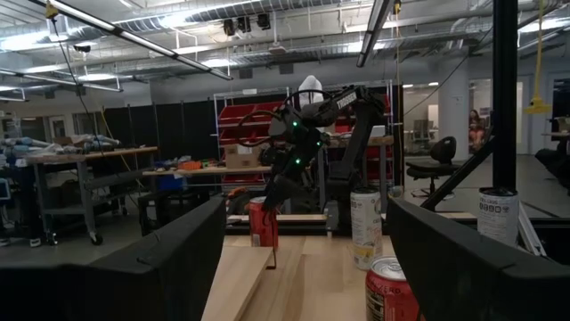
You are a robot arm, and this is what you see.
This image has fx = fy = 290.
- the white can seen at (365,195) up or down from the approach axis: Down
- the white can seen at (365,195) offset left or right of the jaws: Right by 13.5 cm
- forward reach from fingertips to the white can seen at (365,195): 38.7 cm
